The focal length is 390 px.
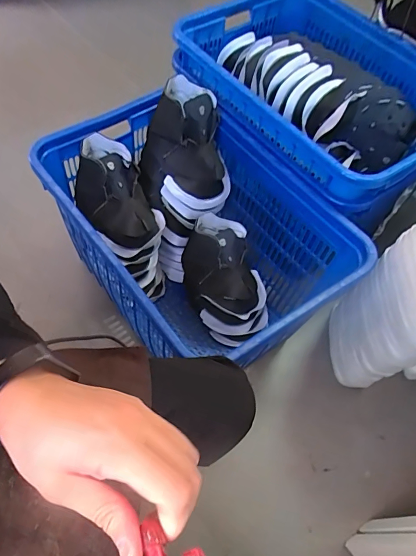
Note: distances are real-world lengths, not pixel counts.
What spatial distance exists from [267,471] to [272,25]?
4.612 ft

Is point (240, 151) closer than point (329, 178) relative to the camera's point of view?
No

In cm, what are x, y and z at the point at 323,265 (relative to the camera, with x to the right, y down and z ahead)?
(28.1, -1.4, 106.4)

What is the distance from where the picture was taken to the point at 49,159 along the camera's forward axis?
1.044 metres

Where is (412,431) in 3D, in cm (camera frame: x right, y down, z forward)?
(56.8, 44.6, 112.3)

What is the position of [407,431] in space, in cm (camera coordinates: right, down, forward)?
(55.0, 44.3, 111.5)

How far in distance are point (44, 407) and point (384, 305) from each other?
3.002 ft

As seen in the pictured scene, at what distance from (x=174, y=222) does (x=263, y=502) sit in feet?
2.636

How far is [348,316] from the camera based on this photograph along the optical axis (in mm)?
1117

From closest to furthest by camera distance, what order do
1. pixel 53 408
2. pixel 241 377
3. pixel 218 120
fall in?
pixel 53 408
pixel 241 377
pixel 218 120

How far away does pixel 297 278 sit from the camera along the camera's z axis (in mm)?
1160

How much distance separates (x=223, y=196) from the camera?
3.844 feet

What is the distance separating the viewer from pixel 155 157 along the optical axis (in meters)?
1.117

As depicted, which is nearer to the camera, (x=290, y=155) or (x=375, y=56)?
(x=290, y=155)

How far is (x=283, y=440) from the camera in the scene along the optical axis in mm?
1033

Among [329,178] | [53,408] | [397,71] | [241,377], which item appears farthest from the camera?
[397,71]

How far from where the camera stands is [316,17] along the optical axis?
145.4 centimetres

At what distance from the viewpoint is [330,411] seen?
3.606 feet

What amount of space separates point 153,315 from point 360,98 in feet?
2.876

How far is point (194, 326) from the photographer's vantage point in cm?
117.0

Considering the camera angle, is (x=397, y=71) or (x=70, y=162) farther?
(x=397, y=71)

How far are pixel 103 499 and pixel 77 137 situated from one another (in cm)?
102.3

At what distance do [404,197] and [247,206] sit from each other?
1.396ft
